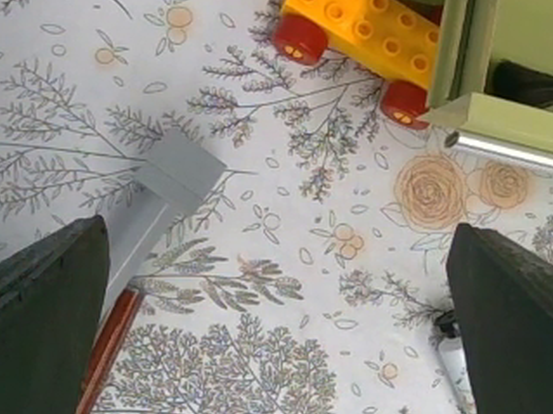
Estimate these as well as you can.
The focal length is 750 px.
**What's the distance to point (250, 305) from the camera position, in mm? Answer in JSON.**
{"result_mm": 368}

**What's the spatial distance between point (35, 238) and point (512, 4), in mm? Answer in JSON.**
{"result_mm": 242}

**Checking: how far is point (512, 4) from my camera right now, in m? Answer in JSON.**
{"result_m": 0.314}

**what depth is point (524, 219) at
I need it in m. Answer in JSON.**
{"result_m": 0.392}

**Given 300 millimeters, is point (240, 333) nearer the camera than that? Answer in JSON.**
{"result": false}

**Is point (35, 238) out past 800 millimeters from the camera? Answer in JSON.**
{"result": false}

